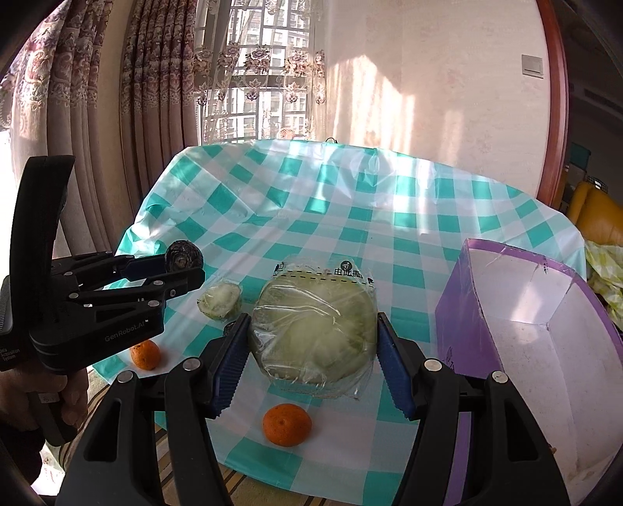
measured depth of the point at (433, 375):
0.066 metres.
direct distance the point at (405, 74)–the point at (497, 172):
0.679 metres.
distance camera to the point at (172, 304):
0.307 metres.
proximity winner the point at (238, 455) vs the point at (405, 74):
The point at (238, 455).
